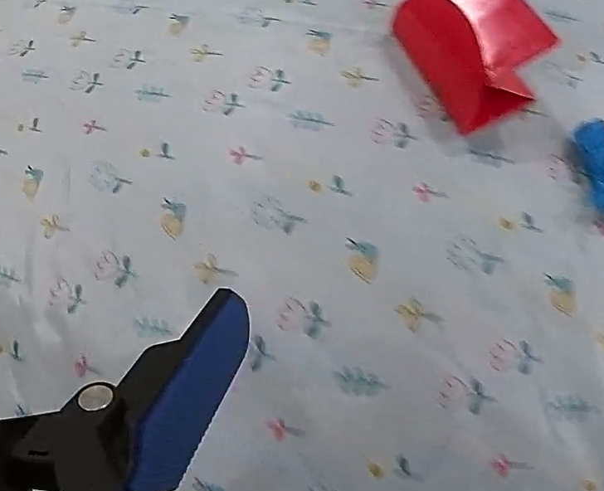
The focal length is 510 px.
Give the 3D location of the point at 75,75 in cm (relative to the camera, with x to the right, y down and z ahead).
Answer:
(-15.1, -9.9, 29.5)

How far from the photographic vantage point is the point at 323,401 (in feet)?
0.71

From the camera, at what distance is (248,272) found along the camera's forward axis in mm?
241

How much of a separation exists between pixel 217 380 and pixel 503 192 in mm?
189

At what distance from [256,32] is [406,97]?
0.10 m

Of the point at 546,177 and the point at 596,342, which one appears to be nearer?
the point at 596,342

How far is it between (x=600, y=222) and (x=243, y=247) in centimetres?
18.1

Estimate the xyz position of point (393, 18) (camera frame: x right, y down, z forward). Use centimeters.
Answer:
(5.1, -13.4, 27.9)

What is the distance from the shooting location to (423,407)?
0.695ft

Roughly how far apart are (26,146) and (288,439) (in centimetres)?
22.1

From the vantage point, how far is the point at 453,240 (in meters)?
0.24

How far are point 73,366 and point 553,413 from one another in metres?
0.22

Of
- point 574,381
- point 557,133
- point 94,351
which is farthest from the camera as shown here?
point 557,133

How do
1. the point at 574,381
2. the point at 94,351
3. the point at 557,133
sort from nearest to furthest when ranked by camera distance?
the point at 574,381
the point at 94,351
the point at 557,133

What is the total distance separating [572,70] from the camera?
26.8 centimetres

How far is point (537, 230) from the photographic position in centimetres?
23.5

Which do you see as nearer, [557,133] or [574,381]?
[574,381]

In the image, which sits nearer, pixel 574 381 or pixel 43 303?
pixel 574 381

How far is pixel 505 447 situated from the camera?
7.92 inches

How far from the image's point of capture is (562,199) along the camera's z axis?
24.0 centimetres

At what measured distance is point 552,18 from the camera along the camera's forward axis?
0.936ft

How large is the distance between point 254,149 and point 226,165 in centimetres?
1.7

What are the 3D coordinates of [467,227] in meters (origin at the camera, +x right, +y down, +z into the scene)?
(0.080, -0.008, 0.239)
